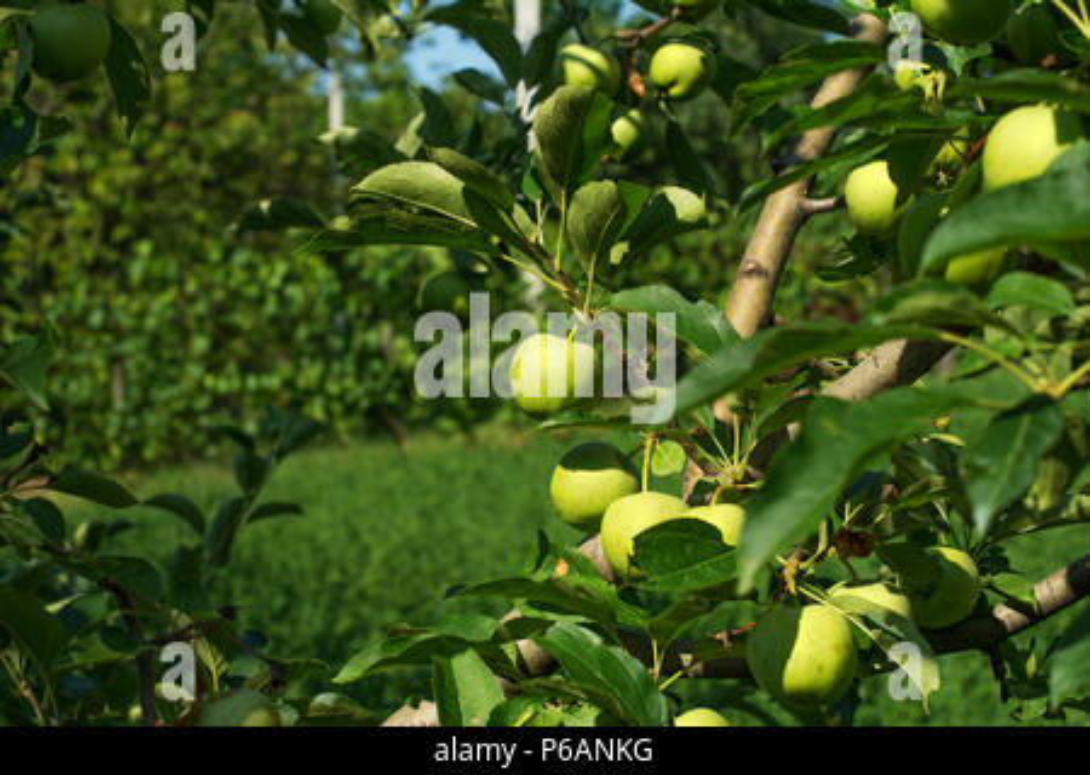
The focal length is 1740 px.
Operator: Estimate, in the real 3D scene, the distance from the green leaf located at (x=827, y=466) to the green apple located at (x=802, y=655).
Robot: Estimated: 8.1 inches.
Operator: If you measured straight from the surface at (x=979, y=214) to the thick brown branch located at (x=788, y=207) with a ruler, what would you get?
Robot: About 22.3 inches.
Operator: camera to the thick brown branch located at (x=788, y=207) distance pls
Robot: The camera is 53.7 inches from the thick brown branch located at (x=788, y=207).
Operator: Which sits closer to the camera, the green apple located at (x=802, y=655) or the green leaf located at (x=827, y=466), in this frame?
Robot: the green leaf
